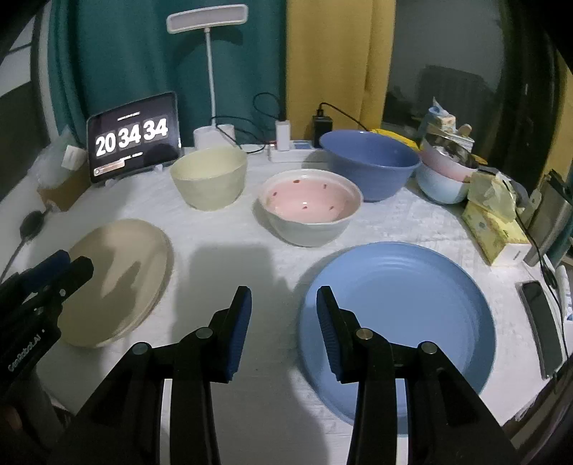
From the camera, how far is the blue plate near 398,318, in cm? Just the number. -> 17.7
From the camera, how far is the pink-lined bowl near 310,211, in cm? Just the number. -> 30.2
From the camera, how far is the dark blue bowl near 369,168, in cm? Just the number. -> 25.7
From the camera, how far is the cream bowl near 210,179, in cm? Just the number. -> 25.9
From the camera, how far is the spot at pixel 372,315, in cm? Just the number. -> 18.3
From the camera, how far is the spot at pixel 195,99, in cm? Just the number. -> 40.6
